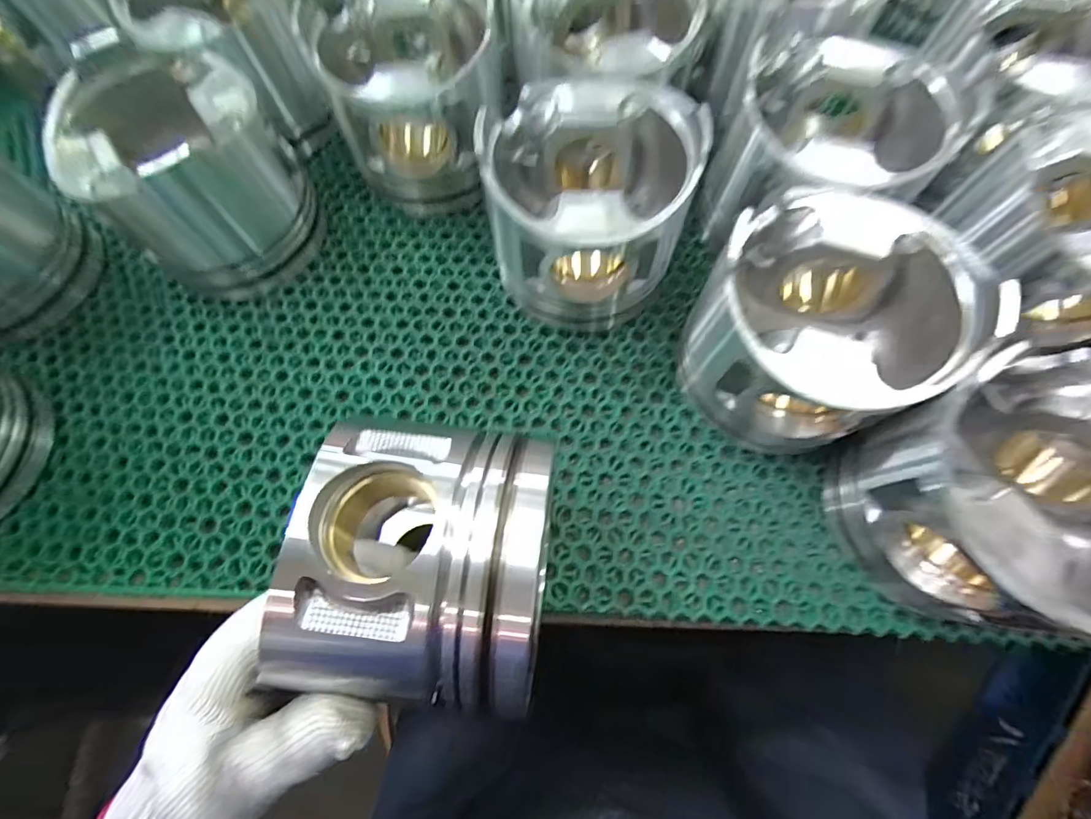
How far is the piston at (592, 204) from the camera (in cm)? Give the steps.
Edges: (592, 78), (592, 331)
Real size ≈ 14.8 cm
Apparent size = 331 - 78 = 253 px
Focal length ≈ 470 px
Distance = focal length × real size / apparent size = 470 × 14.8 / 253 = 27.5 cm
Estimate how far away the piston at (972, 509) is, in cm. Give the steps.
Edges: (1018, 343), (1017, 630)
Real size ≈ 13.3 cm
Apparent size = √((1018 - 1017)² + (630 - 343)²) = 287 px
Distance = focal length × real size / apparent size = 470 × 13.3 / 287 = 21.8 cm
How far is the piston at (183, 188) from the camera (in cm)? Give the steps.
Edges: (70, 68), (315, 254)
Real size ≈ 19.5 cm
Apparent size = √((315 - 70)² + (254 - 68)²) = 308 px
Distance = focal length × real size / apparent size = 470 × 19.5 / 308 = 29.8 cm
